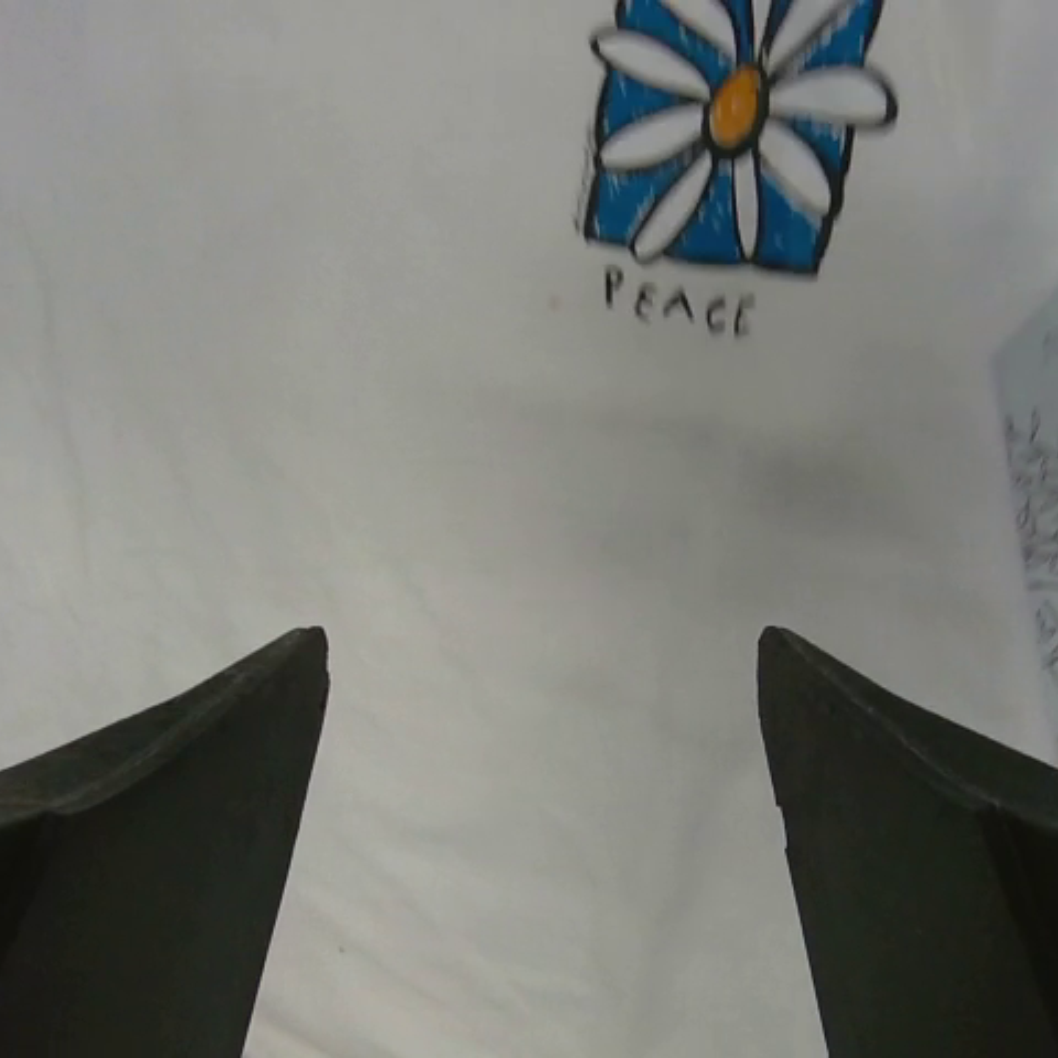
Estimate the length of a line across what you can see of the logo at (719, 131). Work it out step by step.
Real span ≈ 6.5 cm
Edge pixels: (596, 125), (854, 138)
Apparent span = sqrt((854 - 596)^2 + (138 - 125)^2) = 258 px
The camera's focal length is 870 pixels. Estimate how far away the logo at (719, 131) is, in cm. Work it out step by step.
Distance = focal length * real span / apparent span = 870 * 6.5 / 258 = 21.9 cm
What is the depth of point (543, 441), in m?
0.257
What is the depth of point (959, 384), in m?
0.207
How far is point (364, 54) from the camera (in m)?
0.248
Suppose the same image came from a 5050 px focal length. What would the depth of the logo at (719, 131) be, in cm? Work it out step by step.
Distance = focal length * real span / apparent span = 5050 * 6.5 / 258 = 127.2 cm
